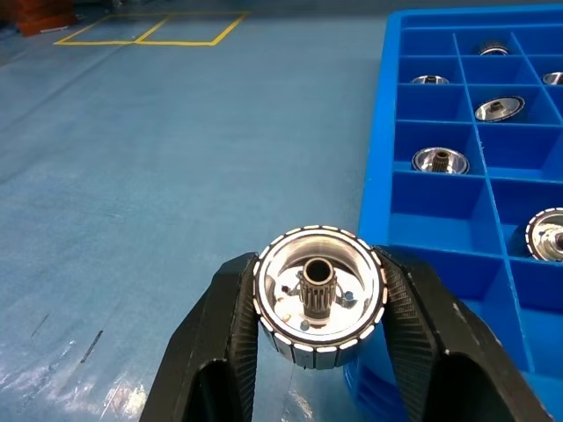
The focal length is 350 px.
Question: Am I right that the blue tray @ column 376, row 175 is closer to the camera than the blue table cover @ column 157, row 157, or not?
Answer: Yes

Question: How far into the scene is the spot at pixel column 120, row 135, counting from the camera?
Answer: Close to 31.7 centimeters.

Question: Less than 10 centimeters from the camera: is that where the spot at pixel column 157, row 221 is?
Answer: No

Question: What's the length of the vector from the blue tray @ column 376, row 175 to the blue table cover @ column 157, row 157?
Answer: About 20.0 centimeters.

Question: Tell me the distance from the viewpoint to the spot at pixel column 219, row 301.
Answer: I'd say 7.2 centimeters.

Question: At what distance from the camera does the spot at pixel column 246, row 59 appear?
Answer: Depth: 42.0 centimeters.

